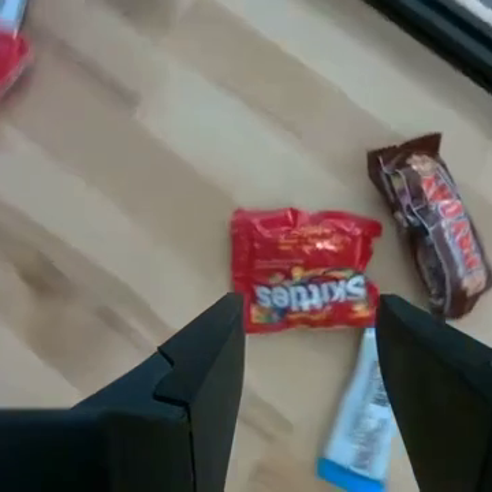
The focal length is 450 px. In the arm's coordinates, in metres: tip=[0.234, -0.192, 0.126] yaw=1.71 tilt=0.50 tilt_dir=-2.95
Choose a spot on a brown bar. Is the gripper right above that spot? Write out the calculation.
Brown bar: pixel (435, 242)
Going straight down, the gripper lands at: (307, 313)
Error right in the picture ≈ 0.065 m
Error up in the picture ≈ 0.035 m
Picture right, in the arm's axes = (cos(yaw), sin(yaw)) = (cos(1.71), sin(1.71)) = (-0.139, 0.990)
Picture up, in the arm's axes = (-sin(yaw), cos(yaw)) = (-0.990, -0.139)
Move = error right × picture right + error up × picture up = 0.065 × (-0.139, 0.990) + 0.035 × (-0.990, -0.139) = (-0.044, 0.059) m
Target = tip + move = (0.234, -0.192) + (-0.044, 0.059) = (0.190, -0.133) m
Distance to move = √((-0.044)² + 0.059²) = 0.074 m
Lined up (within 0.02 m)? 0.074 ≥ 0.02, so no
